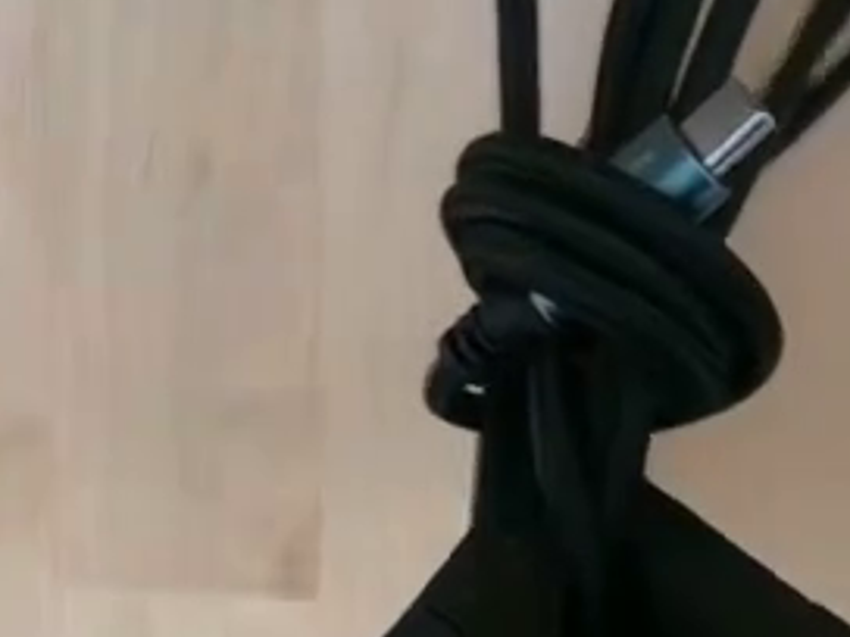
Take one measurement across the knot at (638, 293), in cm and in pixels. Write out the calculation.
Physical size ≈ 3.0 cm
Edge pixels: (467, 279), (769, 305)
Size in pixels = √((769 - 467)² + (305 - 279)²) = 303 px
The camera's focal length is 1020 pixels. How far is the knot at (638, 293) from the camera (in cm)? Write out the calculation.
Distance from the camera = focal length × physical size / size in pixels = 1020 × 3.0 / 303 = 10.1 cm
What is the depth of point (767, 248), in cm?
15.4
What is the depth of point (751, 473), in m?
0.158
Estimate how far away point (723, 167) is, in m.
0.102
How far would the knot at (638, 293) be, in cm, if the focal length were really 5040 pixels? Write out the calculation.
Distance from the camera = focal length × physical size / size in pixels = 5040 × 3.0 / 303 = 49.9 cm
